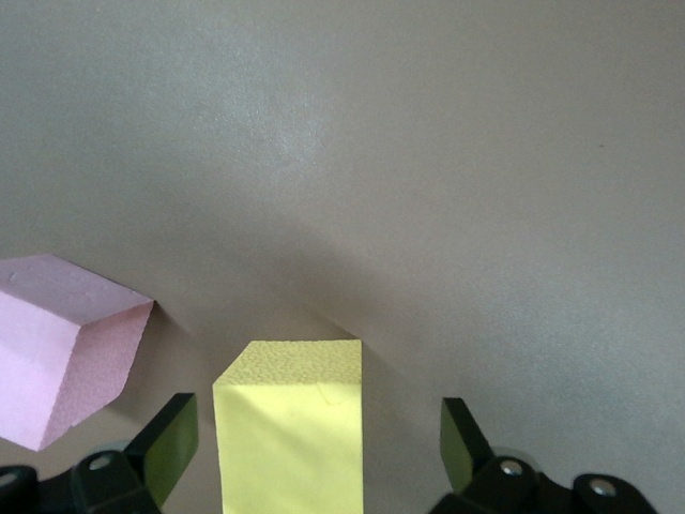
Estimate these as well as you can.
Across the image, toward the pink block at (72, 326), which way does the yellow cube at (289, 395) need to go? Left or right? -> Left.
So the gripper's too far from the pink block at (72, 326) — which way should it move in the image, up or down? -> Up.
